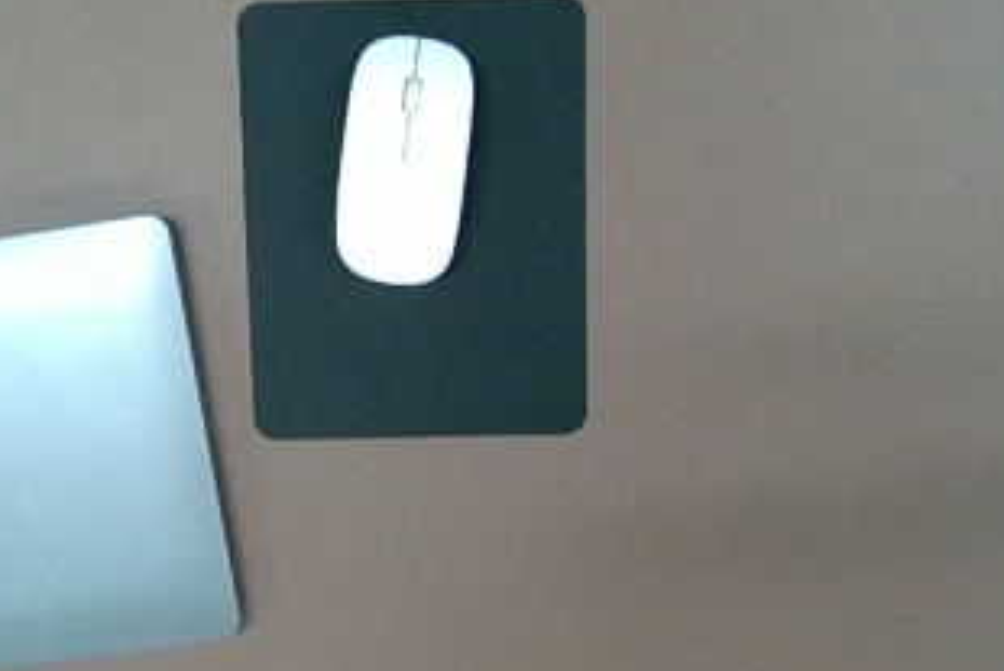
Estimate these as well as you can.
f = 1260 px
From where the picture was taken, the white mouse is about 575 mm away.
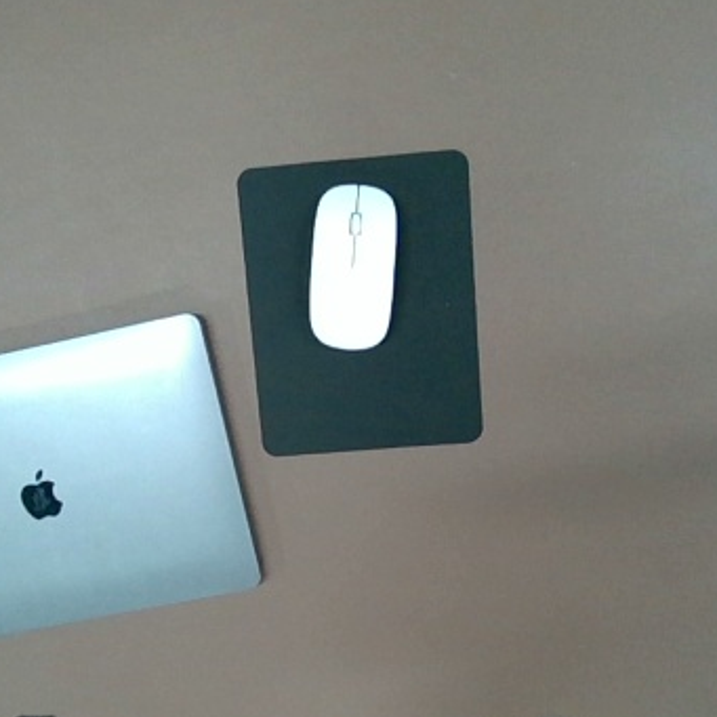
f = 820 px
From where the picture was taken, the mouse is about 564 mm away.
